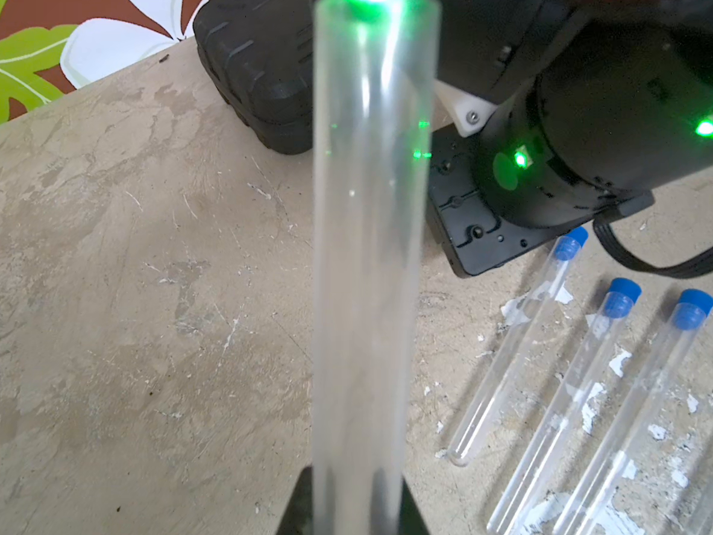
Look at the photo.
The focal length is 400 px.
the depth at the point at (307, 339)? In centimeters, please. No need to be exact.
27 cm.
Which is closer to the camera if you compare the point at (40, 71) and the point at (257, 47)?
The point at (257, 47).
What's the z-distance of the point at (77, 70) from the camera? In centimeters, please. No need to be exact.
40 cm.
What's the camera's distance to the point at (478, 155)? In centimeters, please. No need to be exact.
18 cm.
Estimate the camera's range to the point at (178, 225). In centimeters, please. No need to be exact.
31 cm.
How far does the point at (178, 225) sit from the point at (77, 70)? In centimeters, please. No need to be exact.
22 cm.
